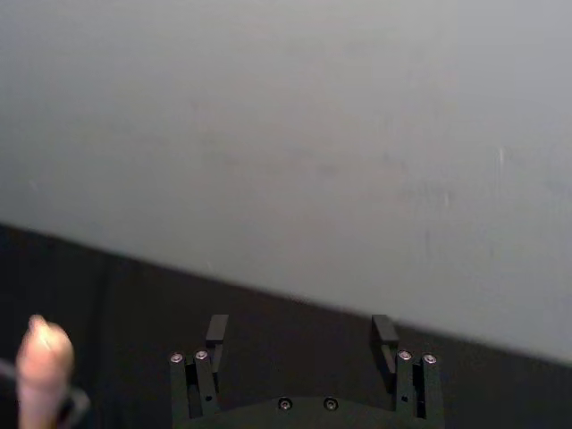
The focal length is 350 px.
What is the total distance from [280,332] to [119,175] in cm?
28.7

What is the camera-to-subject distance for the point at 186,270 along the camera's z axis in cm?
48.2

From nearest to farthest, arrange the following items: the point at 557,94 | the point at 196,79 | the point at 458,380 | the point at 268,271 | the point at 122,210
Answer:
1. the point at 557,94
2. the point at 458,380
3. the point at 196,79
4. the point at 268,271
5. the point at 122,210

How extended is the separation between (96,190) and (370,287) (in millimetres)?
382

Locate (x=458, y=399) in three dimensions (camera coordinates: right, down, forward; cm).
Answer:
(15.9, 16.8, 31.7)

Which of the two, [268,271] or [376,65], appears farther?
[268,271]

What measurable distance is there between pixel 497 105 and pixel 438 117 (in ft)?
0.156

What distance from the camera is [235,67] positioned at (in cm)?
36.1

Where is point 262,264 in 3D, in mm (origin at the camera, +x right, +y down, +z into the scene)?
(-27, 63, 441)

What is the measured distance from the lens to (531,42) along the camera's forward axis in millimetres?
278

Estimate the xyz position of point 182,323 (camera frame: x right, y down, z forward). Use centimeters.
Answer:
(-10.8, 11.7, 37.5)

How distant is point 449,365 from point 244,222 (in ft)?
0.874

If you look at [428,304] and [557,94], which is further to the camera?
[428,304]

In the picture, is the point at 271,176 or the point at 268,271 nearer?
the point at 271,176

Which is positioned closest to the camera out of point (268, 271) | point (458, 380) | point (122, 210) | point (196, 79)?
point (458, 380)

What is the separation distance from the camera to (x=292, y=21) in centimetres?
32.9

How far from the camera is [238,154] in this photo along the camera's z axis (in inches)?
15.59

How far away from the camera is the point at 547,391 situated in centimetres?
32.7

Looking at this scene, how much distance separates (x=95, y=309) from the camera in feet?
1.260

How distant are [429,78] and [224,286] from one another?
0.318 metres

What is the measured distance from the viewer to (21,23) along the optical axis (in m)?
0.416

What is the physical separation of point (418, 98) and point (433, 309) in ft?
0.751

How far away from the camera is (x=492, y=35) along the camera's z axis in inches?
11.17
